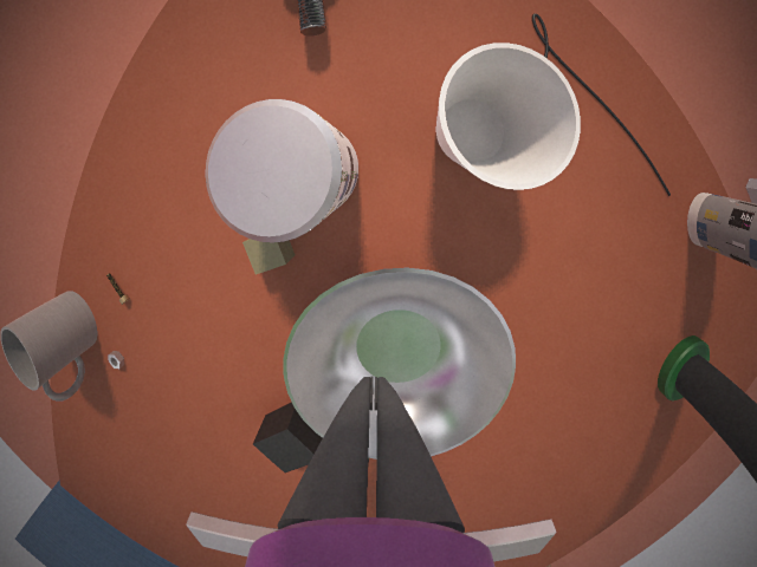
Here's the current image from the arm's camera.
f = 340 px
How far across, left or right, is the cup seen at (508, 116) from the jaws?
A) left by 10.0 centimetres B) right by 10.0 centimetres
B
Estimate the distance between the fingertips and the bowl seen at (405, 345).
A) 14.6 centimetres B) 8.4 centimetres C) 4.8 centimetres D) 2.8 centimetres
A
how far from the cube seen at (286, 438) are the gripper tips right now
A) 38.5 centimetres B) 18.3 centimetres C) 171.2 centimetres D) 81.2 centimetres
B
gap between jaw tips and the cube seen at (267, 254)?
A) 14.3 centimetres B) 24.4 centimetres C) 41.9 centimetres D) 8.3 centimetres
A
